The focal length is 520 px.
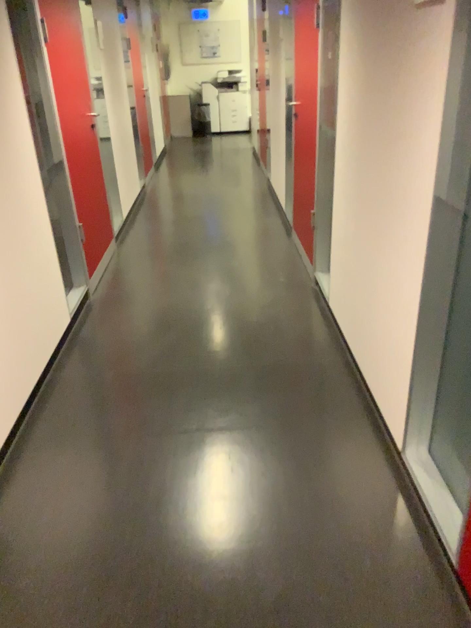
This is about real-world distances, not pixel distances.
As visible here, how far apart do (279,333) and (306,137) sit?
1.35m

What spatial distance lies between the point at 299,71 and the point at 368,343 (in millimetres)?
2228

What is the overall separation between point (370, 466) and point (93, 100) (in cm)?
320

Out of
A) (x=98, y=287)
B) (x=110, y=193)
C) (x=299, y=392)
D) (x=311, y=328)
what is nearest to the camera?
(x=299, y=392)

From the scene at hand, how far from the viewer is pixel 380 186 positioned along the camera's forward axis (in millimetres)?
1915

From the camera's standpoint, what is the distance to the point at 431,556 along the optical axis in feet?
5.11

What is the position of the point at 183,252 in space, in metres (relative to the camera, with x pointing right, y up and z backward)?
(-0.41, 0.44, -4.19)

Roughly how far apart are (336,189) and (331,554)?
1822mm

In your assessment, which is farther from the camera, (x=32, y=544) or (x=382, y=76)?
(x=382, y=76)

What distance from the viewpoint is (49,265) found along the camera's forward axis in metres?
2.62

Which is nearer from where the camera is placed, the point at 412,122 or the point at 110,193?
the point at 412,122

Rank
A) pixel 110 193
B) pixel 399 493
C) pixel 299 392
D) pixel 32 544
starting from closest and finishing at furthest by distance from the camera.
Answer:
pixel 32 544, pixel 399 493, pixel 299 392, pixel 110 193

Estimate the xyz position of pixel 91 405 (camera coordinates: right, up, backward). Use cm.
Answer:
(-65, -44, -235)

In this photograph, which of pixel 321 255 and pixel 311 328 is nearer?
pixel 311 328

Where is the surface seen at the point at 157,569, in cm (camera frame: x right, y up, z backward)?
(-24, -80, -157)

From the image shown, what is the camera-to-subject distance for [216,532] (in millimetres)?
1686

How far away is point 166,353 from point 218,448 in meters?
0.83

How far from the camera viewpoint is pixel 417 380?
5.57 ft

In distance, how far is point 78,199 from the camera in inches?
133

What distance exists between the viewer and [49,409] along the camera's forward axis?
2314 millimetres

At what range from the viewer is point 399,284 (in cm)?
175

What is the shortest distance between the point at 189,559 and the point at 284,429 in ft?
2.30

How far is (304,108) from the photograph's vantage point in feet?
11.1
